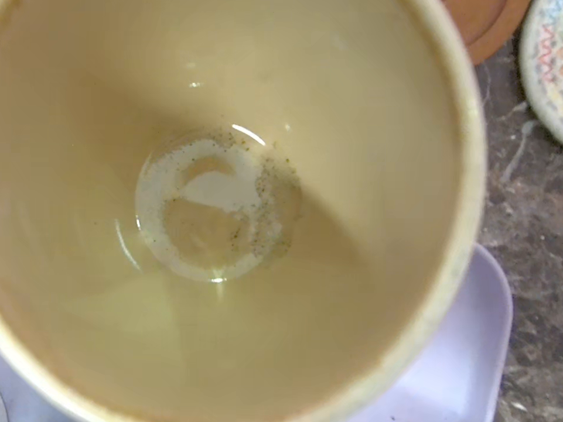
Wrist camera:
Looking through the camera, point <542, 335> is about 0.230 metres away.
In the real scene, point <542, 376> and point <413, 370> are separated by 0.063 metres, point to point.
The depth of point <542, 376> is 0.229 metres.
The depth at point <470, 129> is 0.070 metres.
